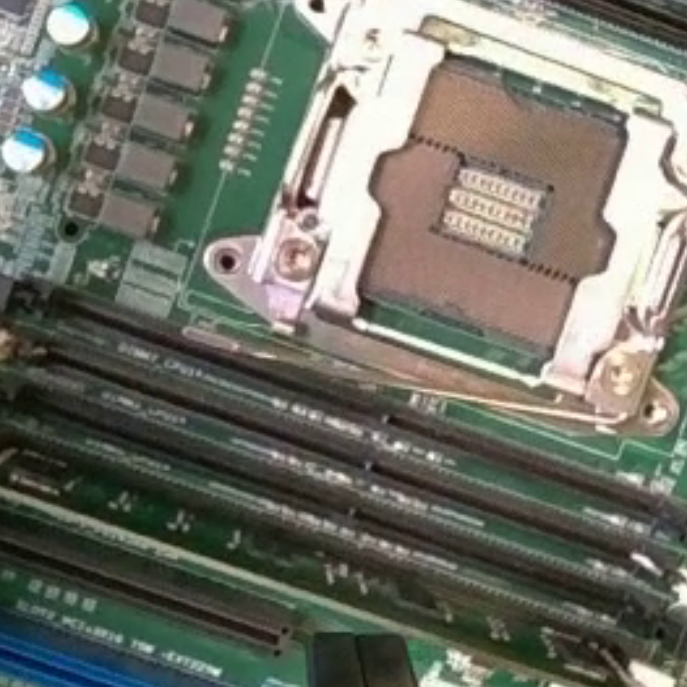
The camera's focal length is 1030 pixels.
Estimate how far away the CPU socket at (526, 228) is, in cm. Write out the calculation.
True size ≈ 8.5 cm
Opposite edges: (293, 145), (684, 284)
Size in the image = √((684 − 293)² + (284 − 145)²) = 415 px
Distance from the camera = focal length × true size ÷ size in the image = 1030 × 8.5 ÷ 415 = 21.1 cm
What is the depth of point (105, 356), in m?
0.21
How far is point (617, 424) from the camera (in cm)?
21.2
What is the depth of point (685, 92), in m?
0.21
